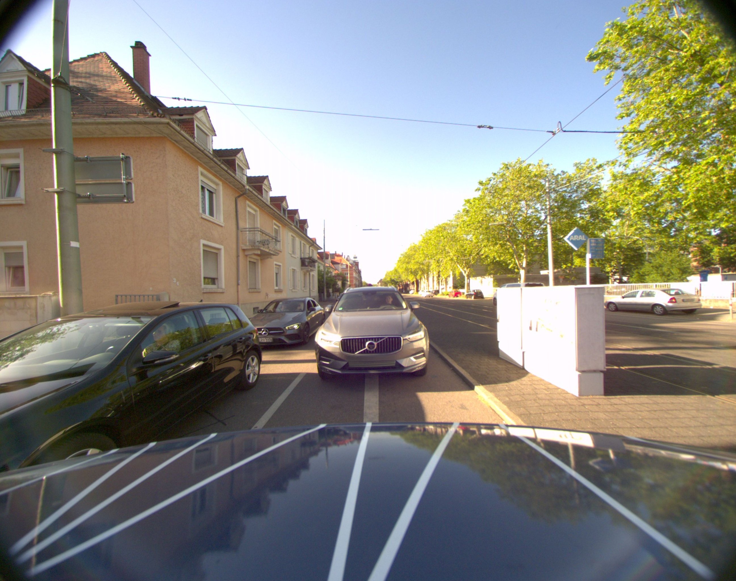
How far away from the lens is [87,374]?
3.21 m

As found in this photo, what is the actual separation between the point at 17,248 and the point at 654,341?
20485 mm

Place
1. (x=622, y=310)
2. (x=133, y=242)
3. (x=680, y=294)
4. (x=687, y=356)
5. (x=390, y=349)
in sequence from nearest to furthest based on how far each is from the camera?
(x=390, y=349)
(x=687, y=356)
(x=133, y=242)
(x=680, y=294)
(x=622, y=310)

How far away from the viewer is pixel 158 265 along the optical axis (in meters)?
9.23

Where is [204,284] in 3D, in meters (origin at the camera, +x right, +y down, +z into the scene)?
(-7.54, -0.42, 11.78)

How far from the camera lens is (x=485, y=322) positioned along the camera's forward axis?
11367 millimetres

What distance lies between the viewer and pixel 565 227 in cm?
2511

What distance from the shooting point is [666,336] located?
7.67m

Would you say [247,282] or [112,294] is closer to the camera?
[112,294]

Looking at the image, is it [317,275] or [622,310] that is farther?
[317,275]

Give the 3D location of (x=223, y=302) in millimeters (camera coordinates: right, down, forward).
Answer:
(-7155, 459, 12657)

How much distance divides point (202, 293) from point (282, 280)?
10004 mm

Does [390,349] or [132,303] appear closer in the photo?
[390,349]

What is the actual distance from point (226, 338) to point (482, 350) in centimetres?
558

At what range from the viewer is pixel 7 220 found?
921cm

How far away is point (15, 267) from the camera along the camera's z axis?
9.45 meters

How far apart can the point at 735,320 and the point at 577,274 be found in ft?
123

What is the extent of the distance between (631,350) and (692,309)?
40.7 feet

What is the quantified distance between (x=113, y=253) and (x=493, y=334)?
13565mm

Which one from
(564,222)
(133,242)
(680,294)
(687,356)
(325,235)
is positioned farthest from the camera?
(325,235)

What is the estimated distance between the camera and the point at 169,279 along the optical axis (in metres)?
9.35

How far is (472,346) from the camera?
6.86 metres

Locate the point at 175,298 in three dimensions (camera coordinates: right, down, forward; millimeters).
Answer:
(-7196, 192, 9611)
